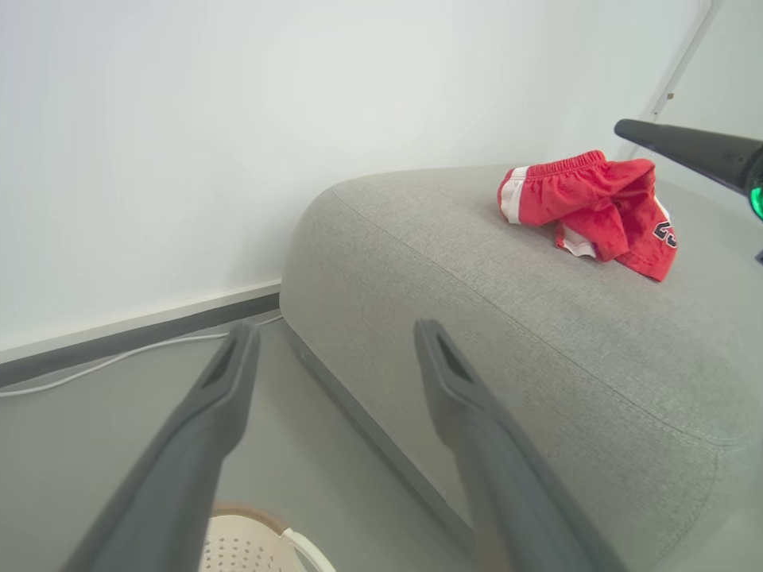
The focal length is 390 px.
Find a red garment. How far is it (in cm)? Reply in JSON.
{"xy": [586, 191], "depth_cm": 39.8}
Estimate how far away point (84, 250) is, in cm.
53.8
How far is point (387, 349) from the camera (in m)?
0.458
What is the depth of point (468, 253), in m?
0.419
